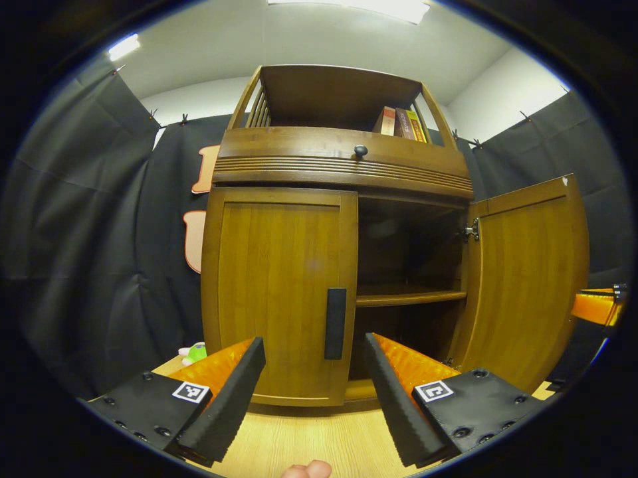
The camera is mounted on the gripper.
what is distance of the point at (492, 210) to the camera
[inches]
Answer:
about 14 inches
By what amount is the point at (383, 101) deeper than the point at (380, 361)? [inches]
Answer:
about 23 inches
What depth would a depth sensor at the camera report for the point at (311, 326)? [inches]
Answer:
about 14 inches
Which lies at a shorter distance from the camera: the point at (421, 331) or the point at (332, 109)?
Answer:
the point at (421, 331)
How far is the point at (181, 182) from me, looking through this camera? [inches]
Answer:
about 34 inches
Roughly how far is the point at (181, 182) from the point at (383, 101) in the actual scene? [inches]
Answer:
about 40 inches
how far away is the point at (421, 331) from the point at (332, 109)
[inches]
Answer:
about 41 inches
